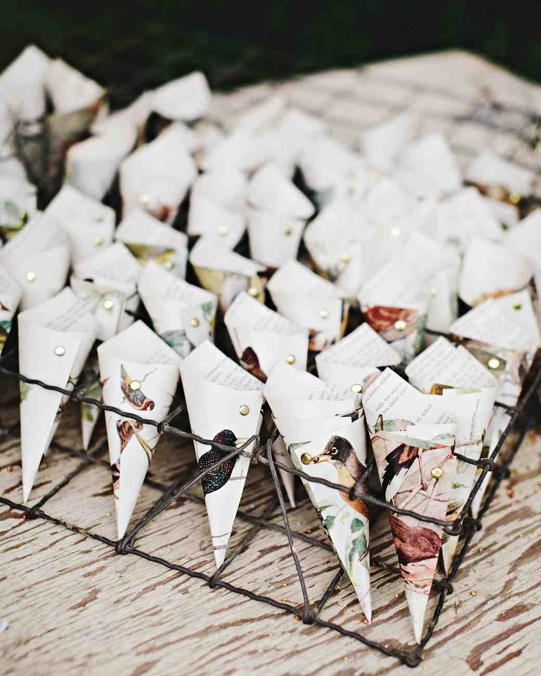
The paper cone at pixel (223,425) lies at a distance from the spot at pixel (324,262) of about 22.9 centimeters.
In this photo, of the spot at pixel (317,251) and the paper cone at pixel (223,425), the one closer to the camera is the paper cone at pixel (223,425).
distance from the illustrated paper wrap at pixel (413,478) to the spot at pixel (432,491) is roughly 1.5 centimeters
